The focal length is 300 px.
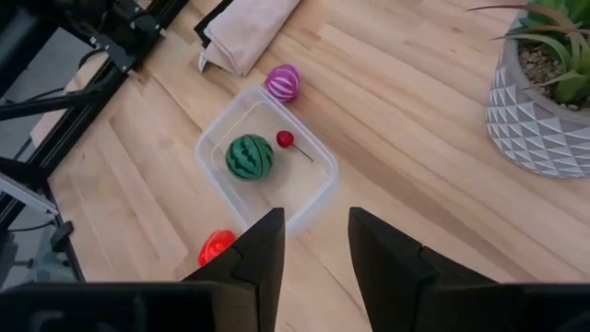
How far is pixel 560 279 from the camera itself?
0.262m

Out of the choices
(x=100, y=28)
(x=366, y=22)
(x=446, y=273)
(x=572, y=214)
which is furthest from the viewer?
(x=100, y=28)

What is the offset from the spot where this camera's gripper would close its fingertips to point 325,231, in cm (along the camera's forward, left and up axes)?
(25.2, -2.8, -5.7)

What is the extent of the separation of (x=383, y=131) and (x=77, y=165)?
0.604 m

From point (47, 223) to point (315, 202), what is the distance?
22.47 inches

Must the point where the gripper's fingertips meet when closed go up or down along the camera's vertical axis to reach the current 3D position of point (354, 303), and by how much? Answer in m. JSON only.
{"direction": "down", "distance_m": 0.128}

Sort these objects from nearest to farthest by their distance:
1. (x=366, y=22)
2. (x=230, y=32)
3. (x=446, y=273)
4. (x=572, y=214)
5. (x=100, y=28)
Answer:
(x=446, y=273)
(x=572, y=214)
(x=366, y=22)
(x=230, y=32)
(x=100, y=28)

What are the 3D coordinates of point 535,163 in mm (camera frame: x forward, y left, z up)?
(269, -219, 5)

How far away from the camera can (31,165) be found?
62.3cm

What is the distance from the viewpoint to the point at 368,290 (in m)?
0.088

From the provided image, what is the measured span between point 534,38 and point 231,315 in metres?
0.247

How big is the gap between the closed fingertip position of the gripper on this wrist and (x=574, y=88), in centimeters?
19.5

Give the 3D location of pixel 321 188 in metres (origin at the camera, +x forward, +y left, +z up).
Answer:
(0.377, -0.035, -0.025)

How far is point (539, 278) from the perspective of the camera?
0.880ft

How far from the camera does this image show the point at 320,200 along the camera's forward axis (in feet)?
1.227

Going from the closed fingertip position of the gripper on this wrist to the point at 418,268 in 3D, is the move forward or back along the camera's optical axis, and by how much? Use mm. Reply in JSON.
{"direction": "back", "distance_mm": 46}

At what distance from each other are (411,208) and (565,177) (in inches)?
5.49

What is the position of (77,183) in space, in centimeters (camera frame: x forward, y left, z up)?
(59.1, 43.0, -2.8)

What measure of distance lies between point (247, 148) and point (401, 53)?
0.771 feet

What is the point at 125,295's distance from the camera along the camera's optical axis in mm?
35

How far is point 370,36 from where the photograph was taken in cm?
41.5

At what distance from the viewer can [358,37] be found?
1.389 ft

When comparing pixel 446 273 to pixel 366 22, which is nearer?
pixel 446 273

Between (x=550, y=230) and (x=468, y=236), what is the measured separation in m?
0.068

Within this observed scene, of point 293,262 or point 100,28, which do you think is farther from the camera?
point 100,28

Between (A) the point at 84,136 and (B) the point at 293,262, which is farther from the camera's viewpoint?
(A) the point at 84,136

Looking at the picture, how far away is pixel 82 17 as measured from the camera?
0.526 meters
